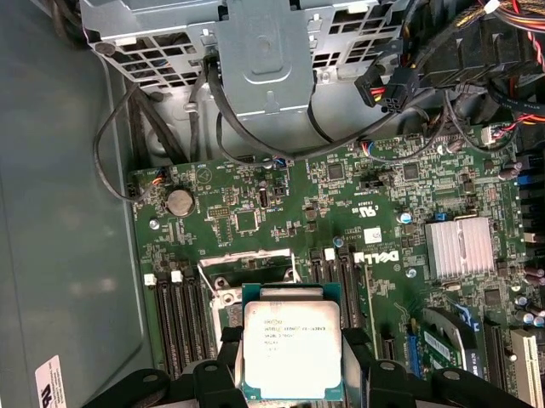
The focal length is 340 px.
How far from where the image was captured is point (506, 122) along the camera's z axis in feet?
0.848

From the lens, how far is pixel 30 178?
16.1 cm

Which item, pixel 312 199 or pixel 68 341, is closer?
pixel 68 341

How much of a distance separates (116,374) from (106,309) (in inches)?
1.68

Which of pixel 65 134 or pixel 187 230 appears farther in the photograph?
pixel 187 230

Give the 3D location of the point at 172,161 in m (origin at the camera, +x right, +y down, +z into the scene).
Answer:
(-0.081, -0.038, 0.273)

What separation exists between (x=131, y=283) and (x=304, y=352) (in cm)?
16.6

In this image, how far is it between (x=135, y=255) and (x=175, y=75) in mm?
140

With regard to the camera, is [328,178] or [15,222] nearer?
[15,222]

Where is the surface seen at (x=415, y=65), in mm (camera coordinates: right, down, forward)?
(75, -75, 177)

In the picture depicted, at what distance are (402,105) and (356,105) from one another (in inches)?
3.95

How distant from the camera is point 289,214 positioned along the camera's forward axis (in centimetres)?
26.3

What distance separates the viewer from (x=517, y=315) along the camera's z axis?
10.31 inches

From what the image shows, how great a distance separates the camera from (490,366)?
262 millimetres

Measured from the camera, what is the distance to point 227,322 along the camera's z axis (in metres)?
0.261

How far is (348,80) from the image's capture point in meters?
0.275

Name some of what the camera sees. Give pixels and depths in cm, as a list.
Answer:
- finned heatsink (460, 246): 25.3 cm
- cpu cover (250, 257): 26.4 cm

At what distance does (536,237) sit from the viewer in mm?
250
